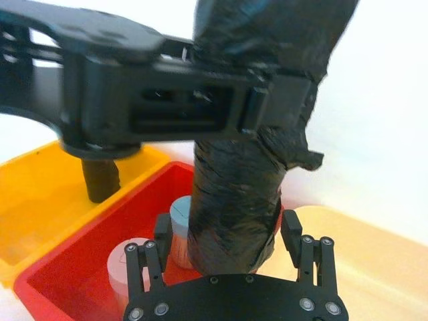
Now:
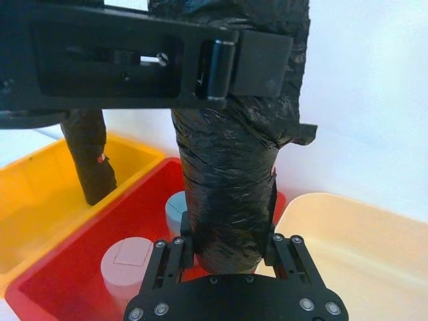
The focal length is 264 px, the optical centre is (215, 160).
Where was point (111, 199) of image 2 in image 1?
[116, 199]
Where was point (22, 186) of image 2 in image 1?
[28, 179]
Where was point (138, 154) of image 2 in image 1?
[143, 155]
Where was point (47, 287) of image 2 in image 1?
[52, 281]
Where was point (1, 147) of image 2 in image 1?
[7, 138]
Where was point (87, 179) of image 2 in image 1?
[93, 177]
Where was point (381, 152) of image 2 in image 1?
[378, 172]
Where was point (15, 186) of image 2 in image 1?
[21, 179]
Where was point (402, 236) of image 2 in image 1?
[392, 253]
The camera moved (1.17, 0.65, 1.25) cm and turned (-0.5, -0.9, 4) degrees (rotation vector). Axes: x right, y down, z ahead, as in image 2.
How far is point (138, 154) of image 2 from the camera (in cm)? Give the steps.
In image 1: (143, 155)
Lens distortion: small
Corrected for the turn = (143, 155) rotated by (0.5, 0.9, -4) degrees = (147, 158)
Shift in x = 147 - 138 = 9 px, too small to triangulate
Depth ~ 41.1 cm
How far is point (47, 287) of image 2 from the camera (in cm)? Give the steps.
In image 1: (52, 281)
Lens distortion: small
Corrected for the turn = (52, 281) rotated by (0.5, 0.9, -4) degrees = (67, 288)
Shift in x = 67 - 47 = 20 px
Pixels from centre = 67 - 215 = -148 px
Depth = (focal length * move right - pixels from centre * move ahead) / shift = (264 * 1.17 - (-148) * 1.25) / 20 = (308.88 - (-185)) / 20 = 493.88 / 20 = 24.7 cm
